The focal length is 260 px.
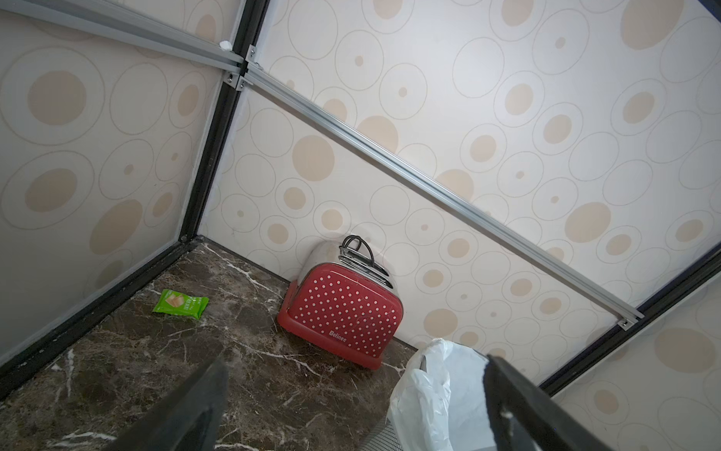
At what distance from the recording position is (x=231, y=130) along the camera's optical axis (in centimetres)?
61.5

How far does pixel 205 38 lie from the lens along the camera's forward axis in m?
0.44

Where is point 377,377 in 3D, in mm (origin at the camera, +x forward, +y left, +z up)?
(638, -40, -351)

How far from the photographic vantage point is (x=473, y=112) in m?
0.59

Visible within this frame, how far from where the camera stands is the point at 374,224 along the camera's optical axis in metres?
0.70

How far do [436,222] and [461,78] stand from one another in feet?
1.04

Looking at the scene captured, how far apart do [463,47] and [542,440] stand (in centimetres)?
64.2

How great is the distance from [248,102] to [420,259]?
0.58 m

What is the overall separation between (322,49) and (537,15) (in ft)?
1.43

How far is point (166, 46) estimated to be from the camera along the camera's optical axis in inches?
13.40

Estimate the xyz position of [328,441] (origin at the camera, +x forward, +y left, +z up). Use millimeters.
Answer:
(462, 58, -366)

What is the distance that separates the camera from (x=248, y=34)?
0.52 meters

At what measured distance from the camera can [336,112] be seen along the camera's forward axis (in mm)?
594

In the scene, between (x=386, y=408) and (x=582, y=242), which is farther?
(x=582, y=242)

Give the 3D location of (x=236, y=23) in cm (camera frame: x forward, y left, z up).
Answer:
(50.8, 24.7, 37.5)

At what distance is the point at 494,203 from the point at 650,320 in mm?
557

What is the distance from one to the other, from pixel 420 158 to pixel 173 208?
1.976ft

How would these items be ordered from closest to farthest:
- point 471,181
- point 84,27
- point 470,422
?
1. point 84,27
2. point 470,422
3. point 471,181

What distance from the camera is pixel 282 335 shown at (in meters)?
0.58

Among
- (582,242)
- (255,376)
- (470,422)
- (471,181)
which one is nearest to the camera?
(470,422)

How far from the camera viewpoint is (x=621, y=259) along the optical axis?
70.9 centimetres

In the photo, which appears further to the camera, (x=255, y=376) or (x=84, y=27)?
(x=255, y=376)
